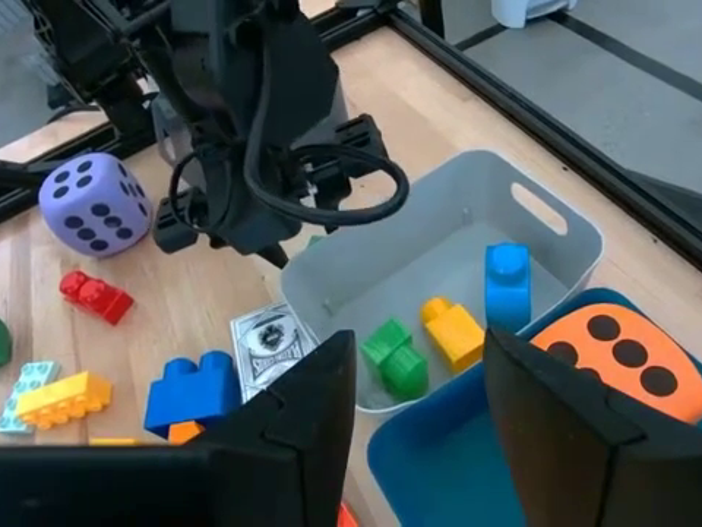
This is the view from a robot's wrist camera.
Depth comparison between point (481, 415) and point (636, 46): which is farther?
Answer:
Point (636, 46)
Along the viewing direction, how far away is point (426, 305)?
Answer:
35.8cm
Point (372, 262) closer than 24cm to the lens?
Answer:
Nope
